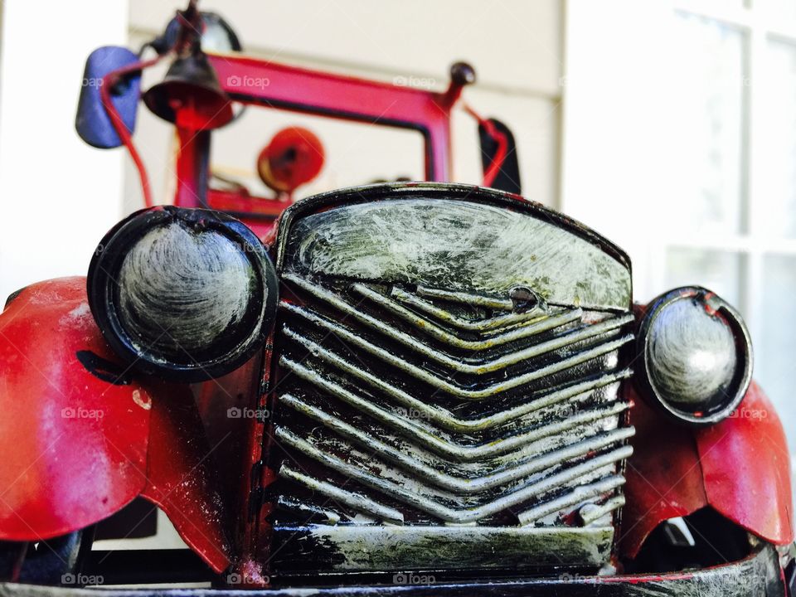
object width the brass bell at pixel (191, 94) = 16 millimetres
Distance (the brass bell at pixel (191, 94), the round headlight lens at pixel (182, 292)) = 90 millimetres
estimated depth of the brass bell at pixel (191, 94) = 226 millimetres
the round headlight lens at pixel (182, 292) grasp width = 25 millimetres
